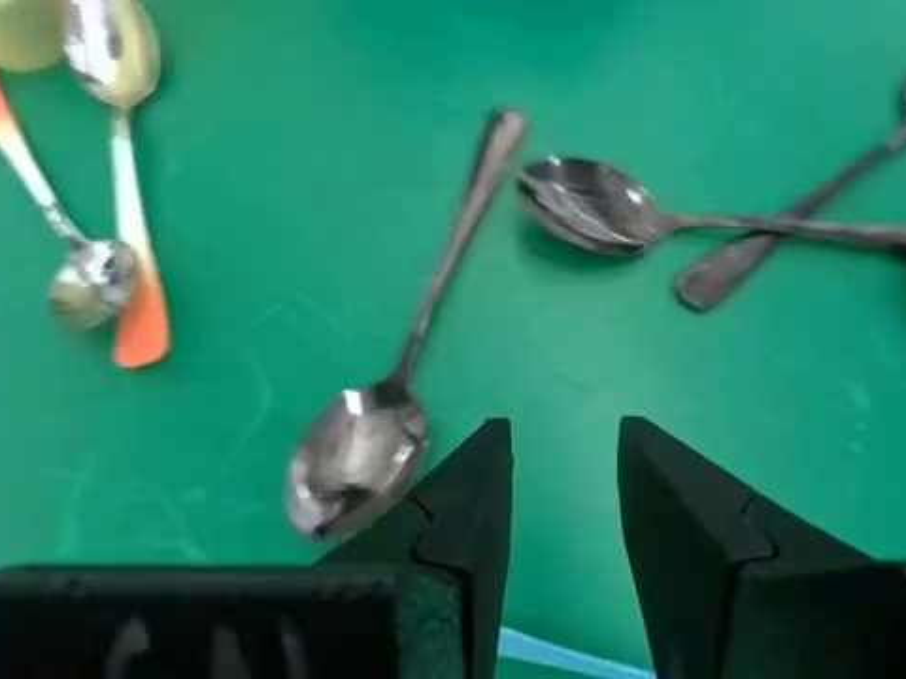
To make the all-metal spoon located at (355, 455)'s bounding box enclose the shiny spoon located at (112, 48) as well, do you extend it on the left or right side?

Left.

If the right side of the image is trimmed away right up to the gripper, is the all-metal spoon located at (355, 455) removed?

No.

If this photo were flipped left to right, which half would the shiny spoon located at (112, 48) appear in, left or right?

Right.

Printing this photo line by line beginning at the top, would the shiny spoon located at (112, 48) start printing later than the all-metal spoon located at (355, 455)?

No.

